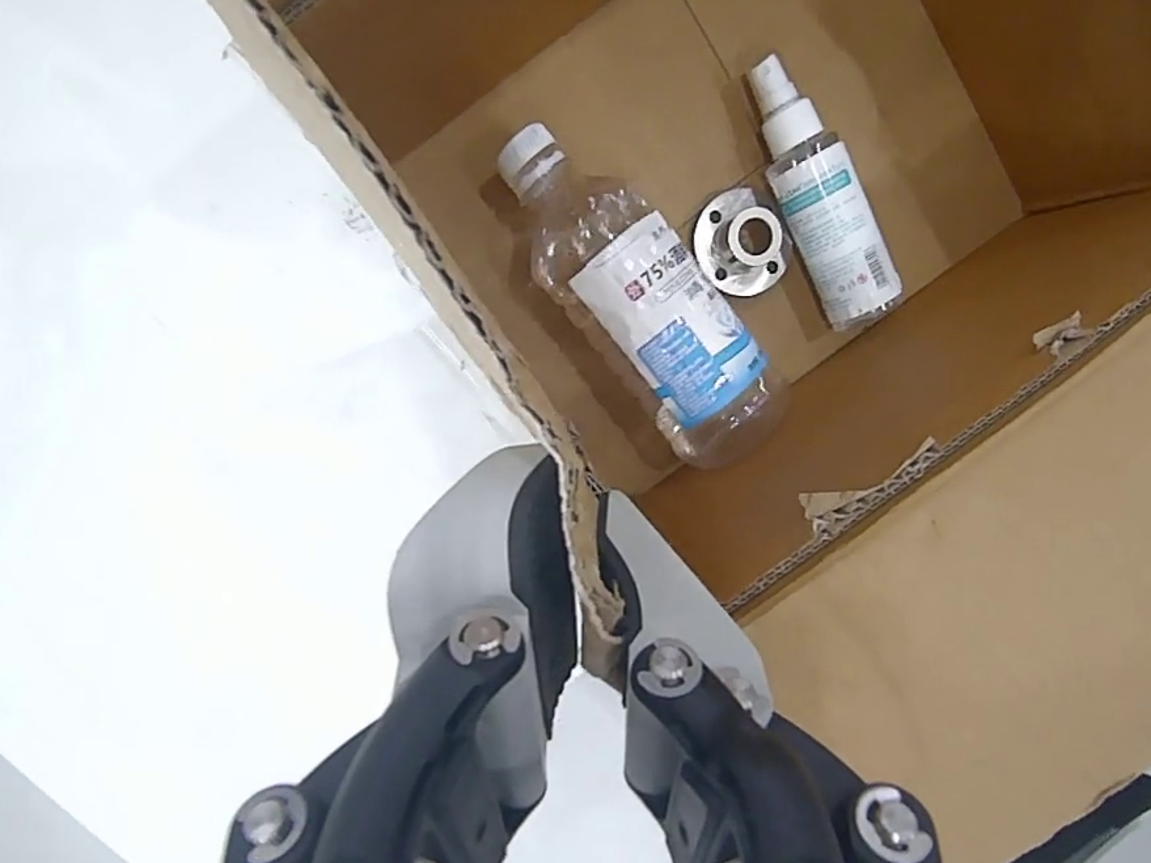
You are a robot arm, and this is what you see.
Length of the small white spray bottle?
a: 14.4 cm
b: 69.5 cm
c: 6.5 cm
d: 31.6 cm
-> a
Can you tell how far the small white spray bottle is from the camera?
a: 20.8 cm
b: 31.7 cm
-> b
